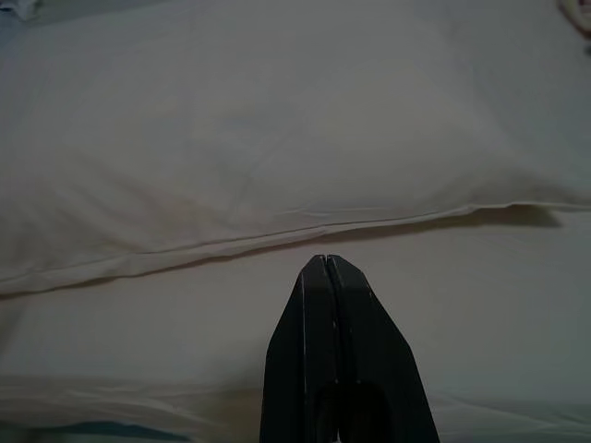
**Question:** What's the depth to point (326, 365)?
(A) 130 millimeters (B) 68 millimeters (C) 36 millimeters (D) 245 millimeters
**Answer:** (B)

**Question:** Estimate the distance from the camera to point (148, 258).
(A) 336 millimeters (B) 154 millimeters (C) 104 millimeters (D) 228 millimeters
**Answer:** (A)

**Question:** Tell me the distance between point (235, 193) and point (203, 129).
(A) 66 millimeters (B) 36 millimeters (C) 121 millimeters (D) 20 millimeters
**Answer:** (A)

**Question:** Compute the norm of the vector from point (548, 327) to point (326, 365).
(A) 84 millimeters (B) 166 millimeters (C) 329 millimeters
**Answer:** (C)

**Question:** What depth does the camera see point (548, 327) at?
(A) 316 millimeters (B) 181 millimeters (C) 549 millimeters
**Answer:** (A)

**Question:** Report the point-to-point distance between point (228, 74) and point (148, 258).
(A) 337 millimeters (B) 188 millimeters
**Answer:** (B)

**Question:** Depth of point (228, 74) from the viewer?
(A) 360 millimeters (B) 648 millimeters
**Answer:** (A)

